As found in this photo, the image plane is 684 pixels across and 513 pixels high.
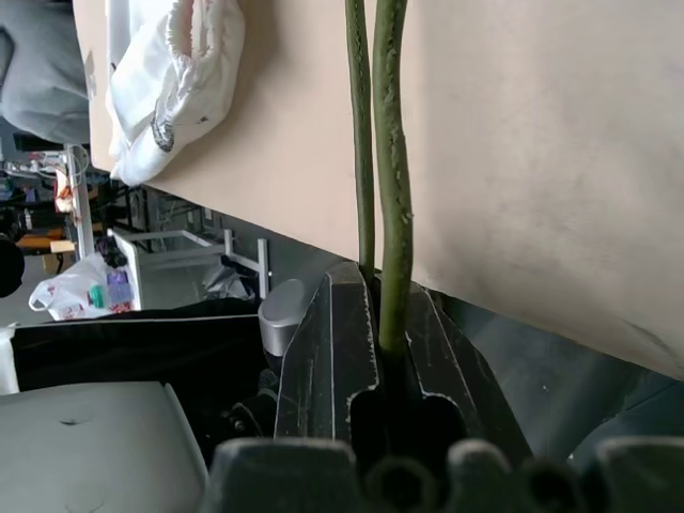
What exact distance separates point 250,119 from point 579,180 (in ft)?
0.438

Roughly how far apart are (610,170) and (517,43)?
32 millimetres

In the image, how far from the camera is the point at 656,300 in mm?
72

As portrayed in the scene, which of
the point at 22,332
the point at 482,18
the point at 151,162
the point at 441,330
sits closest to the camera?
the point at 441,330

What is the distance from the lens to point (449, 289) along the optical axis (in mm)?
107

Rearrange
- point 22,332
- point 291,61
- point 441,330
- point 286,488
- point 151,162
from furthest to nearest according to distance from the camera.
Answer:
point 22,332 → point 151,162 → point 291,61 → point 441,330 → point 286,488

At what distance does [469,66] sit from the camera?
3.72 inches

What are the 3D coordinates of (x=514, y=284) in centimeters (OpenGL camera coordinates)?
(3.9, -0.7, -9.3)

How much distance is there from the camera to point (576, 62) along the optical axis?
0.078 m

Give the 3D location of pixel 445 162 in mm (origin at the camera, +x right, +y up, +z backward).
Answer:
(26, 22, -102)

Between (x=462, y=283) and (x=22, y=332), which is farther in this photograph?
(x=22, y=332)

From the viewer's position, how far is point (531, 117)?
0.085m

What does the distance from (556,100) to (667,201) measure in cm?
2.7

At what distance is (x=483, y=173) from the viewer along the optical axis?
0.310ft

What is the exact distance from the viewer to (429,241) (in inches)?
4.30

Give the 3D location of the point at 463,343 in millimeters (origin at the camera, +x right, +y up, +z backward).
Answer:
(20, -14, -65)

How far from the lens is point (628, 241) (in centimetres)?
7.4

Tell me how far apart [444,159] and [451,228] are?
1.7 centimetres

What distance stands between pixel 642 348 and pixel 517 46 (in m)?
0.064

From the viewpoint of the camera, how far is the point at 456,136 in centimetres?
9.9

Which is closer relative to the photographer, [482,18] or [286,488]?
[286,488]

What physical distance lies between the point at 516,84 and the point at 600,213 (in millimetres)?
31

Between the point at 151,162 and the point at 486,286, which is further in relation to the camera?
the point at 151,162
